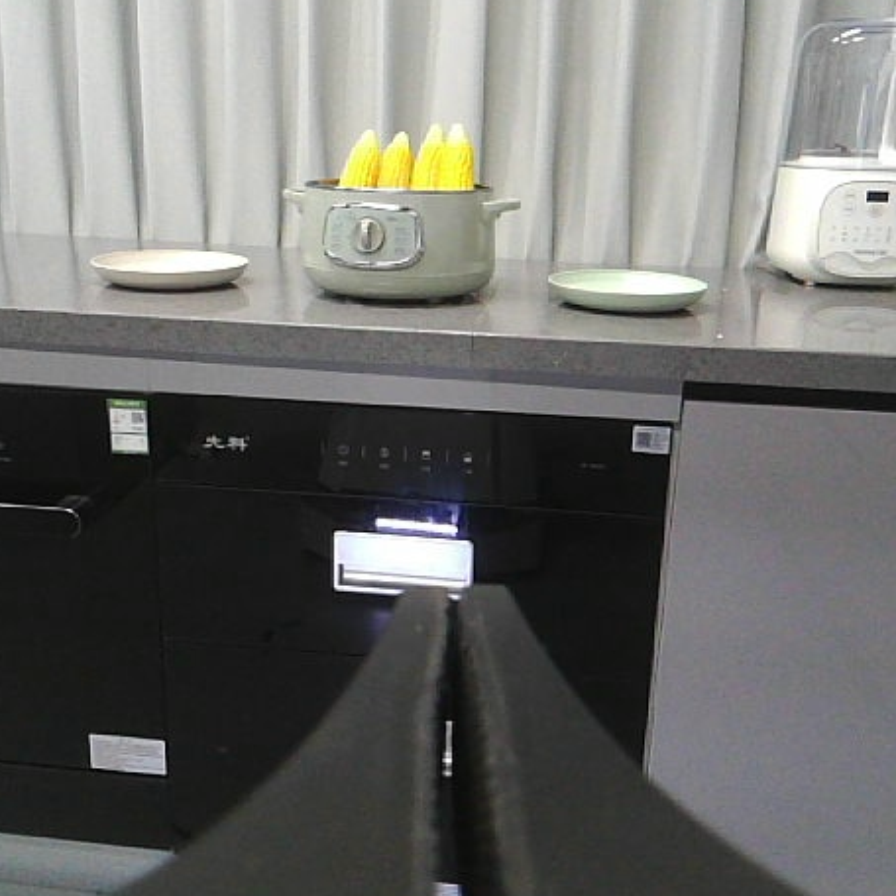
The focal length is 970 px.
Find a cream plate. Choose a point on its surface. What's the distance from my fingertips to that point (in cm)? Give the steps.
Where the fingertips would meet: at (458, 657), depth: about 12.0 cm
Cream plate: at (665, 297), depth: about 113.9 cm
Ahead = object depth - fingertip depth = 113.9 - 12.0 = 101.9 cm
Right of the fingertips: about 24.2 cm
Down from the fingertips: about -16.7 cm
Distance = sqrt(ahead^2 + right^2 + down^2) = sqrt(101.9^2 + 24.2^2 + (-16.7)^2) = 106.1 cm
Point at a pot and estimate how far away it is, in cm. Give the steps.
Location: (372, 240)
Edges: (301, 236), (494, 244)
Size in pixels = sqrt((494 - 301)^2 + (244 - 236)^2) = 193 px
True size: about 23.6 cm
Depth = focal length * true size / size in pixels = 970 * 23.6 / 193 = 118.6 cm
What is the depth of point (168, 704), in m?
1.226
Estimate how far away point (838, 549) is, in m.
1.063
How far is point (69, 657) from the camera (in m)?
1.216
